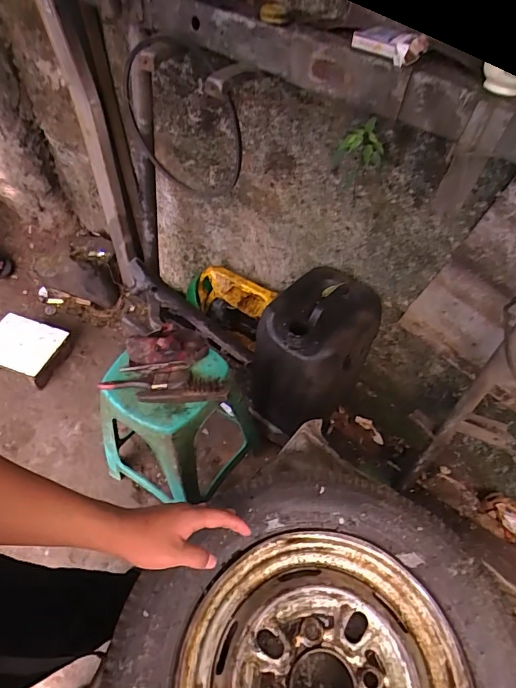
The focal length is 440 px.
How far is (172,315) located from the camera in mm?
1340

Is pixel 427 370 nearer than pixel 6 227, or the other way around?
pixel 427 370

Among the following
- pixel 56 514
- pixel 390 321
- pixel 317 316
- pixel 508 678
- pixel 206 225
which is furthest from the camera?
pixel 206 225

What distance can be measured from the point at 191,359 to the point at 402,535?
57.3cm

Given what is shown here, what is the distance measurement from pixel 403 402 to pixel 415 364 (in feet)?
0.521

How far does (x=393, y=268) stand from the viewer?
39.99 inches

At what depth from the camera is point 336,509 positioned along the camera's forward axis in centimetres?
59.9

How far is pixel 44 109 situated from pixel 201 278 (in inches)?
27.28

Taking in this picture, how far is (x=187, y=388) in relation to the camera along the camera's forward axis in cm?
92.7

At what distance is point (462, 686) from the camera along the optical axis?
0.502 m

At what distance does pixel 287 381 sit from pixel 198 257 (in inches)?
24.27

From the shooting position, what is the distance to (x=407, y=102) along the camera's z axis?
62.7 cm

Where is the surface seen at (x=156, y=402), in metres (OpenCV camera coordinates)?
(-0.217, 0.126, 0.950)

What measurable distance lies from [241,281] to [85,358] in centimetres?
62.4

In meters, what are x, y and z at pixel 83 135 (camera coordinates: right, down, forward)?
(-0.495, -0.590, 1.255)

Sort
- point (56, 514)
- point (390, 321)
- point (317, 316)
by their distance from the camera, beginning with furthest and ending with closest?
point (390, 321), point (317, 316), point (56, 514)

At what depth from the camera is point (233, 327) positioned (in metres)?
1.431

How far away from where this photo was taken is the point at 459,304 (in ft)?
3.119

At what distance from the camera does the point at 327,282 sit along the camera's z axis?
3.512 ft

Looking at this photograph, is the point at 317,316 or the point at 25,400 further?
the point at 25,400

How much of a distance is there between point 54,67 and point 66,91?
6.1 centimetres

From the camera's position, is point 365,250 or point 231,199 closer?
point 365,250

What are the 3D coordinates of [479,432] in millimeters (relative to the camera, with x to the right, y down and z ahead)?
(455, 182, 909)
